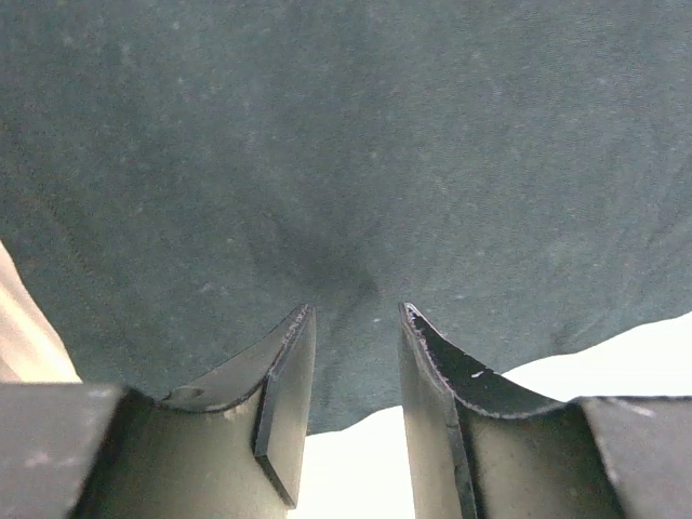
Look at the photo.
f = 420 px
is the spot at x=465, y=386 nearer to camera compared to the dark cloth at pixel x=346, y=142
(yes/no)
Yes
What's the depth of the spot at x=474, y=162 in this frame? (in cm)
15.0 centimeters
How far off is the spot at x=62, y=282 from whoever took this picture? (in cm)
15.4 centimeters
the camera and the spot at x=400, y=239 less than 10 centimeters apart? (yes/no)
No
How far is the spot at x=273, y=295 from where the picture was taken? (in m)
0.163 meters
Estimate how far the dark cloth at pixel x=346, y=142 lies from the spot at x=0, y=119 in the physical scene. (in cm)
11.1 centimeters
